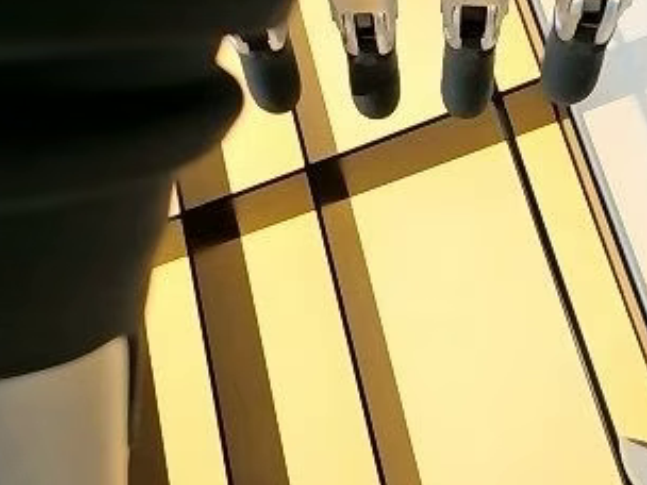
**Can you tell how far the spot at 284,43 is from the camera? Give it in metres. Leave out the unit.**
0.159

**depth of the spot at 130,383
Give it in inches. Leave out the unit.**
3.0

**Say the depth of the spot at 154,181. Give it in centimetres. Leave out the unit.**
6.3

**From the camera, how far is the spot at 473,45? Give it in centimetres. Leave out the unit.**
16.4

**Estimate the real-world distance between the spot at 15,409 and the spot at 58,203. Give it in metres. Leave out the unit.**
0.023

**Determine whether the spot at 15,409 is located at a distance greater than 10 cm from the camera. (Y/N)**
N

